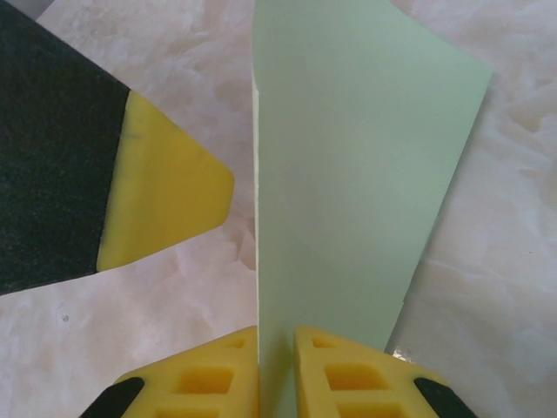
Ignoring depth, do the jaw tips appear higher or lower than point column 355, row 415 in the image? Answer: The jaw tips are higher in the image.
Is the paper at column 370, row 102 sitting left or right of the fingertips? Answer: From what I can see, right.
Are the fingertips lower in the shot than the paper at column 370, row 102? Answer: Yes.
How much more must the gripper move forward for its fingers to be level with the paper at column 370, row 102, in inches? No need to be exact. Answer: The paper at column 370, row 102 is 3 inches ahead.
